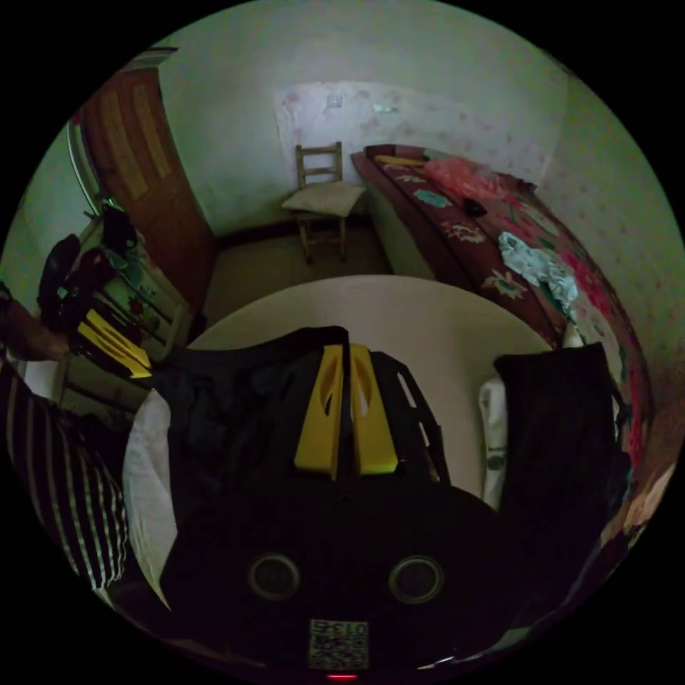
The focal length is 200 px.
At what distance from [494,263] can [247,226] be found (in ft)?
7.705

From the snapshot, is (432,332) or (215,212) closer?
(432,332)

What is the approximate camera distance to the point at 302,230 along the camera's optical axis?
1487 mm

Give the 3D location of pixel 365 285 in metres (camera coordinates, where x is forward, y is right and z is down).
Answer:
(0.442, 0.047, -0.149)

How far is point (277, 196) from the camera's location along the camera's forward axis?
160.5cm

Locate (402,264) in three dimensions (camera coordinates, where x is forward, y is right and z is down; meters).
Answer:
(1.217, 0.376, -0.564)

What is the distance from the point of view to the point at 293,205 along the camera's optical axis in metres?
1.289

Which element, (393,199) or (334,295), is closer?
(334,295)

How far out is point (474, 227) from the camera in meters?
0.717

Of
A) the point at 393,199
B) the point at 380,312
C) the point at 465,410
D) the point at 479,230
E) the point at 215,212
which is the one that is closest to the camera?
the point at 465,410

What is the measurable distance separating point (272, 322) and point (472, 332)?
1.426ft

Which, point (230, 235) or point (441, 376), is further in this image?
point (230, 235)

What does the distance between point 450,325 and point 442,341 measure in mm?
51

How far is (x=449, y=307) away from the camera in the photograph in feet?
1.368

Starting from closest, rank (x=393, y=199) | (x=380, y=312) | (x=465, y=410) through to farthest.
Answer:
(x=465, y=410) < (x=380, y=312) < (x=393, y=199)

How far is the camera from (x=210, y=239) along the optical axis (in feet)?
5.771

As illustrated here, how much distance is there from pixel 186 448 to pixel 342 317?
1.339 feet

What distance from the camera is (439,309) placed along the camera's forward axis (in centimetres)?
41.5

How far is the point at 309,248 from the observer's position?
1841 millimetres

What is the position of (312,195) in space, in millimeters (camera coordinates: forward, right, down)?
(1304, -264, -1225)

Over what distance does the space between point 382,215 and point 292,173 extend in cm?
99.9

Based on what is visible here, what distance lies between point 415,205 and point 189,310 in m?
1.758

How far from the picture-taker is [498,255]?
627mm
